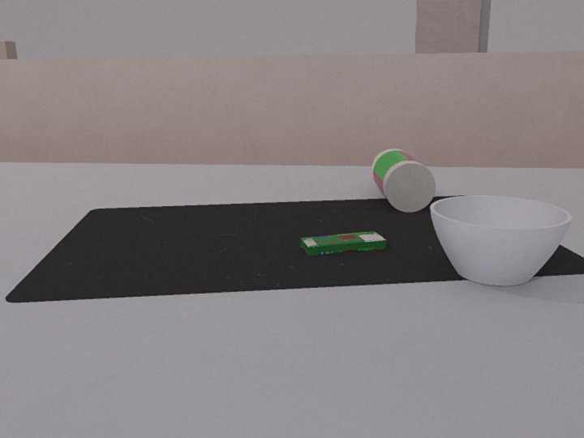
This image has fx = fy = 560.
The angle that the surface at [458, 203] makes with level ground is 79°.
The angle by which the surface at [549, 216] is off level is 75°.
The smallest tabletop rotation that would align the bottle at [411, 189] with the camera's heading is 0°.
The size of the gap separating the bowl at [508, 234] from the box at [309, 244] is 4.6cm.
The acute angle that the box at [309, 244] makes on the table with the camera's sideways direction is 15°.
